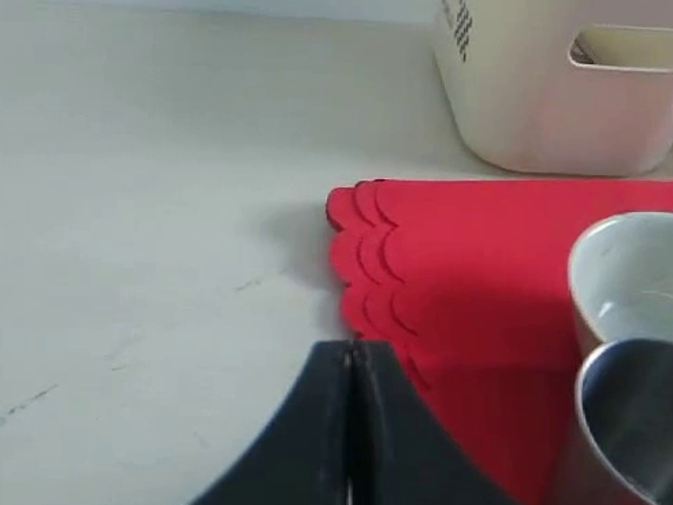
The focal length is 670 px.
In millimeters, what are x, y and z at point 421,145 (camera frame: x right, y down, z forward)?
(64, -79, 496)

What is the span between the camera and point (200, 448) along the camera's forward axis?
1.023 feet

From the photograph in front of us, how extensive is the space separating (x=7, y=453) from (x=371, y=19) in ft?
1.617

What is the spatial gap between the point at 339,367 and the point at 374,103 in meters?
0.454

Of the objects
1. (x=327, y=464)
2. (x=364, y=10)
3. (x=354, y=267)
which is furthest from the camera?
(x=364, y=10)

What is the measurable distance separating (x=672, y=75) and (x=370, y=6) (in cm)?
30.8

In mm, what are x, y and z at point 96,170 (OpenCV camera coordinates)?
(-159, -55, 448)

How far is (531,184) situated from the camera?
0.434 meters

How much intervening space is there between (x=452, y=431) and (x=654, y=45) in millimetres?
356

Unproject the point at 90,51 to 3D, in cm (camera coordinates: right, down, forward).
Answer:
(-20.4, -16.8, 56.0)

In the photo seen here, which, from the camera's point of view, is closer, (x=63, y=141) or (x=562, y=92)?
(x=562, y=92)

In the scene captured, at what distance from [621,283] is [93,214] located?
313mm

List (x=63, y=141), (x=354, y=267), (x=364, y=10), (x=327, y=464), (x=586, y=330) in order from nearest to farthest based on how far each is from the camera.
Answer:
1. (x=327, y=464)
2. (x=586, y=330)
3. (x=354, y=267)
4. (x=63, y=141)
5. (x=364, y=10)

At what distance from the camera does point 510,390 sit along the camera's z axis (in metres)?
0.336

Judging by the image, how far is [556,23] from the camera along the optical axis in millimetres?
387

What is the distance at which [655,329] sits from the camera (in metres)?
0.369

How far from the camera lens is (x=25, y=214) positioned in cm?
41.3

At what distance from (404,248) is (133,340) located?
0.514 ft

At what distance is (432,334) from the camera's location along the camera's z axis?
35.8cm

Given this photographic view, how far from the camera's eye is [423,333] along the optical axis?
1.176 feet

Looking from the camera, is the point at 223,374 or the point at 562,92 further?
the point at 562,92

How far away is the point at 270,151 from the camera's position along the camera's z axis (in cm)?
47.8

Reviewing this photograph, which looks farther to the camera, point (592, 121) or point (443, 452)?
point (592, 121)
